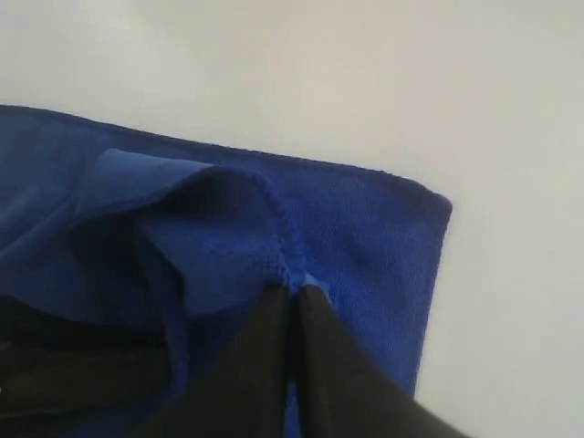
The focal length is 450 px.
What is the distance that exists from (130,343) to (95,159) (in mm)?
108

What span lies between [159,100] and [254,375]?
221 mm

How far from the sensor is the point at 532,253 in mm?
204

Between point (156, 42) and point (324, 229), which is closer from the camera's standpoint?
point (324, 229)

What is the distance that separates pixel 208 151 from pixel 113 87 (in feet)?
0.259

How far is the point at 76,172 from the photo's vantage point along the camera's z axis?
260mm

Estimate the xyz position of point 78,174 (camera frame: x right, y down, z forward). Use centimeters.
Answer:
(-12.2, -1.5, 25.9)

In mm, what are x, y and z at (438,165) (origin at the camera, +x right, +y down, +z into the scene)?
(73, -18, 222)

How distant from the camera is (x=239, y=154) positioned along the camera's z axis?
24.4 centimetres

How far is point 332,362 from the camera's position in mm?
80

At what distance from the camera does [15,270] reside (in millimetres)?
239

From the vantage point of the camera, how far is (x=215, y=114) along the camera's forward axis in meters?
0.255

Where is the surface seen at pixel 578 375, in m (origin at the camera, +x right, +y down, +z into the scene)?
(0.120, 0.072, 0.188)

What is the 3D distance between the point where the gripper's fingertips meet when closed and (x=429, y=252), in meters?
0.112

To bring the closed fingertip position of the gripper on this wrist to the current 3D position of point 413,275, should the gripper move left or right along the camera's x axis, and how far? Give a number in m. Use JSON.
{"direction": "right", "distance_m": 0.058}

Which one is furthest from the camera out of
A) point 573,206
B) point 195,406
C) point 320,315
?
point 573,206

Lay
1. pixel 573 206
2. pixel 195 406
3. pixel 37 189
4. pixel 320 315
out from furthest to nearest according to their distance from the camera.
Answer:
1. pixel 37 189
2. pixel 573 206
3. pixel 320 315
4. pixel 195 406

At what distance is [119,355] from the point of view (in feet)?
0.708

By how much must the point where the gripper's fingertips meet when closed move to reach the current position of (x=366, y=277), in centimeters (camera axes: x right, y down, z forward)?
(3.6, 0.4, 9.3)

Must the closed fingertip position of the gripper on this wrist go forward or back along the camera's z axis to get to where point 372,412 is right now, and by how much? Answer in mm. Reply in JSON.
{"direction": "back", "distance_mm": 55}

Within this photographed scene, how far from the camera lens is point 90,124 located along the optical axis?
269mm

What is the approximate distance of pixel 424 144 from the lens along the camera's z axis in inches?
8.91

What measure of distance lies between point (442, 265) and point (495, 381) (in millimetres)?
53

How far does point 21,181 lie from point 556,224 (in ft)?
0.931

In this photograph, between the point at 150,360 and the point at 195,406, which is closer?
the point at 195,406

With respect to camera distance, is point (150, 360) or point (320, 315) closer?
point (320, 315)

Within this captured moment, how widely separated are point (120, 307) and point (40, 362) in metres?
0.045
